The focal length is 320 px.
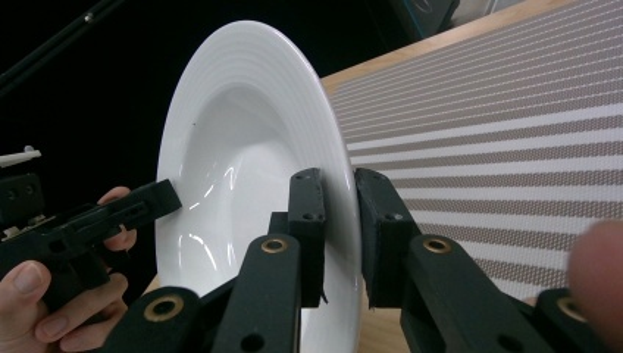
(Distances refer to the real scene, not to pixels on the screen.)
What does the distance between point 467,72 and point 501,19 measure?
0.284 feet

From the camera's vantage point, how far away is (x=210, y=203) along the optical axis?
0.734ft

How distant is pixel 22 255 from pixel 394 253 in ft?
0.759

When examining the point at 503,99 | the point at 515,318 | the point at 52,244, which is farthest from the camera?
the point at 503,99

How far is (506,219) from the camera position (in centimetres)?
21.0

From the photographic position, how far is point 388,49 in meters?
1.499

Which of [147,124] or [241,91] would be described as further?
[147,124]

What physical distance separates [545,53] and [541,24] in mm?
51

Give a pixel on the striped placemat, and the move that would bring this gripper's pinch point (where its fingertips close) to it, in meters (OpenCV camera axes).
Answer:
[485,133], offset (0.138, -0.043, 0.155)

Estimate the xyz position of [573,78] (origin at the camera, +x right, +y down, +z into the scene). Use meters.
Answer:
(0.205, -0.076, 0.247)

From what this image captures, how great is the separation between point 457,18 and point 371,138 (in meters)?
1.790

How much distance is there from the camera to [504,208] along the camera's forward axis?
0.708 feet

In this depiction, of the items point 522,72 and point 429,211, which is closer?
point 429,211

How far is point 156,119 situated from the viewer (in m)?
1.169

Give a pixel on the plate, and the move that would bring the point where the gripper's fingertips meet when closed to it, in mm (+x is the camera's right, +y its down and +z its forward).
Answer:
(243, 147), offset (-52, -25, 93)

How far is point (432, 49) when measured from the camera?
0.410m

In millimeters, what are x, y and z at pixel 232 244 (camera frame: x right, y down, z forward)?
(-50, 44, 205)

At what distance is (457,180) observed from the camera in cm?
25.5

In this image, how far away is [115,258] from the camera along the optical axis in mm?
248
